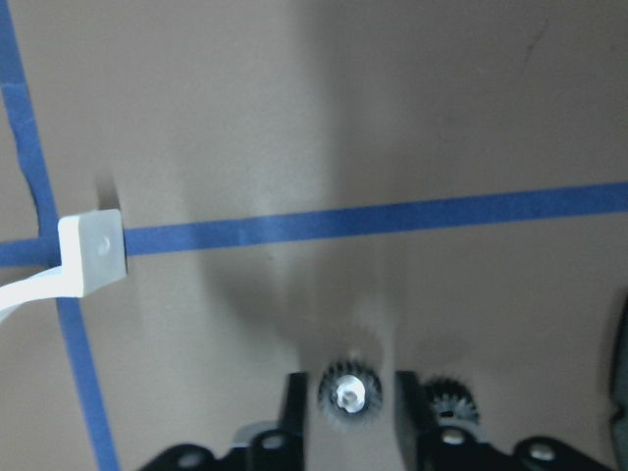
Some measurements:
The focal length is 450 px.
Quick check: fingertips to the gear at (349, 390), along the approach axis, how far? 1.0cm
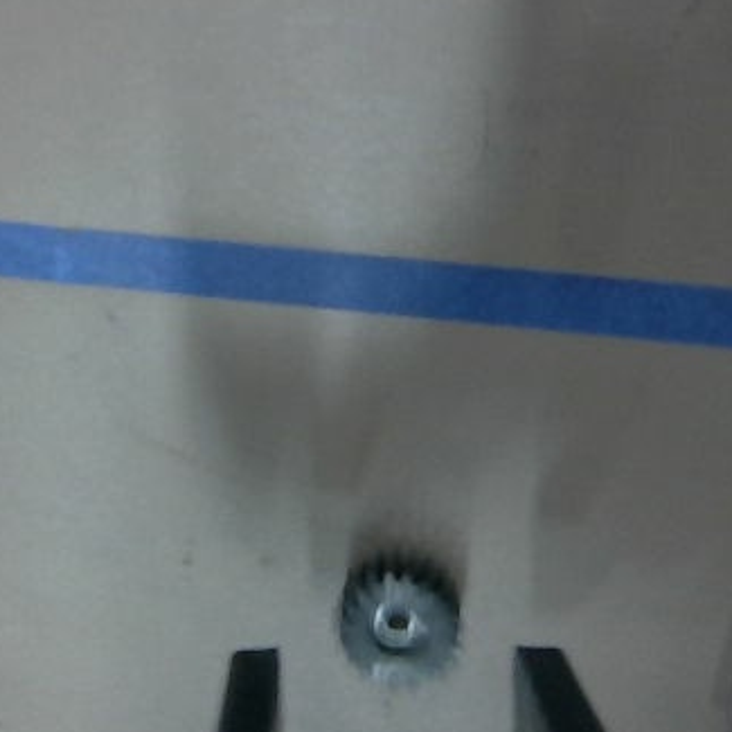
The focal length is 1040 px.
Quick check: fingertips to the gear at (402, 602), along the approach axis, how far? 3.0cm
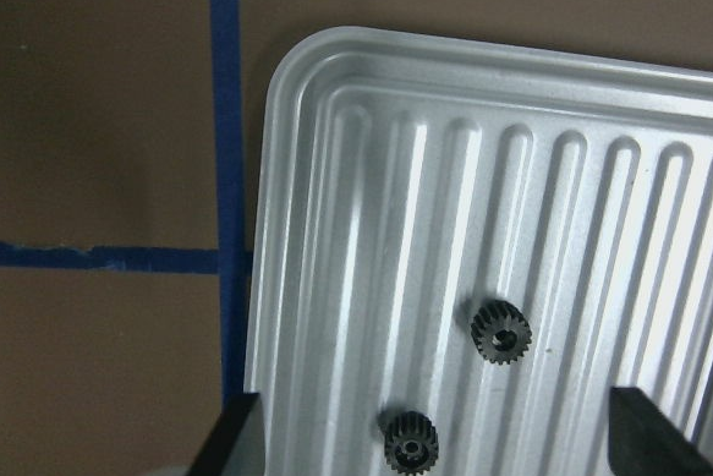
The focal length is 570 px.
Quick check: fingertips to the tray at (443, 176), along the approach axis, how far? 5.8cm
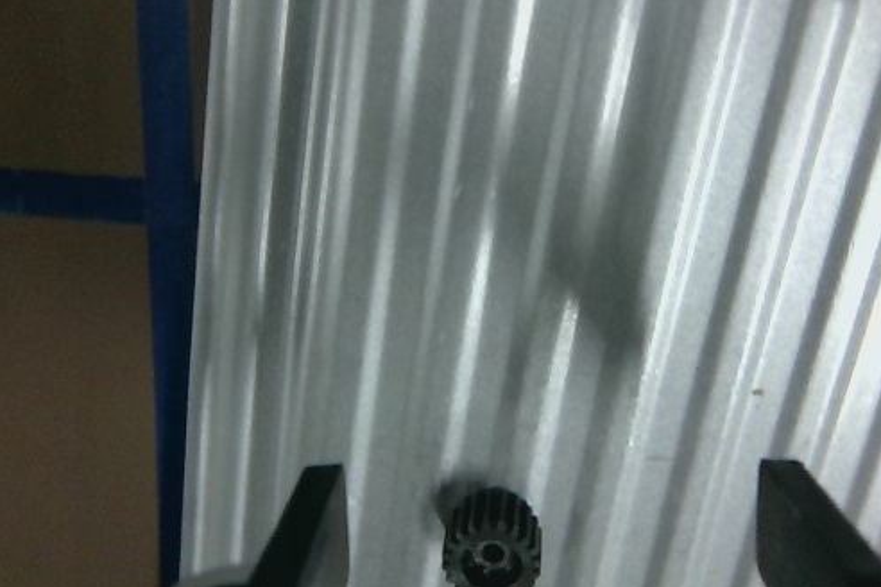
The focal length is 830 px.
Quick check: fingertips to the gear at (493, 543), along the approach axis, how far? 1.9cm
